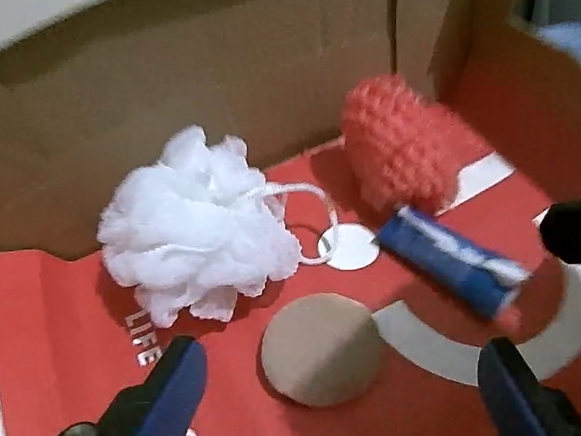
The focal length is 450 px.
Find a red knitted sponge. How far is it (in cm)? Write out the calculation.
Pixel: (402, 159)
Endpoints: (375, 77), (423, 210)
Span in pixels = sqrt((423 - 375)**2 + (210 - 77)**2) = 141 px
Actual span ~ 7.6 cm
Distance from the camera = focal length * actual span / span in pixels = 450 * 7.6 / 141 = 24.3 cm
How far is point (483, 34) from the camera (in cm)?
27.9
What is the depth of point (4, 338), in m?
0.172
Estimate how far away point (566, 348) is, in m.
0.195
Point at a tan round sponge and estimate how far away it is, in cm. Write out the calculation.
Pixel: (320, 345)
Endpoints: (266, 375), (376, 326)
Span in pixels = sqrt((376 - 266)**2 + (375 - 326)**2) = 120 px
Actual span ~ 5.3 cm
Distance from the camera = focal length * actual span / span in pixels = 450 * 5.3 / 120 = 19.9 cm
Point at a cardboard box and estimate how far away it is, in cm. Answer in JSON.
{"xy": [255, 46], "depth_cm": 21.8}
